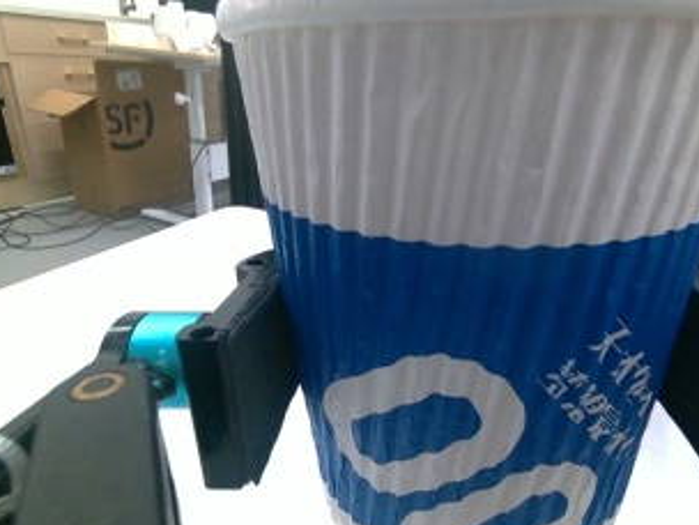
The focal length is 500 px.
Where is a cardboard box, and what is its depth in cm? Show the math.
Position in the image: (123, 123)
Edge pixels: (102, 60), (120, 213)
Span in pixels = √((120 - 102)² + (213 - 60)²) = 154 px
Actual span ≈ 63.5 cm
Depth = focal length × actual span / span in pixels = 500 × 63.5 / 154 = 206.2 cm
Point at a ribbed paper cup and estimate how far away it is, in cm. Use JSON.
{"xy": [495, 139], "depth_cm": 5.1}
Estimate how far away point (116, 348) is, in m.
0.077
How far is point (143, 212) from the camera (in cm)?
225.4
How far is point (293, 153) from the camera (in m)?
0.062
